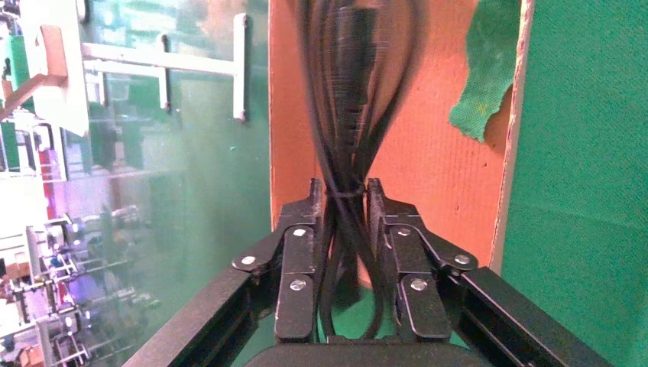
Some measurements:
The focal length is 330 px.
real distance the point at x=462, y=184 to the point at x=544, y=47	95mm
depth of the point at x=623, y=83	171mm
more distant of the point at x=199, y=232 / the point at x=462, y=184	the point at x=199, y=232
lens-to-point at x=290, y=32 distance	299mm
the point at x=532, y=64 distance from lens	195mm
the point at x=267, y=173 camera depth	376mm
distance from camera to the point at x=544, y=47	190mm
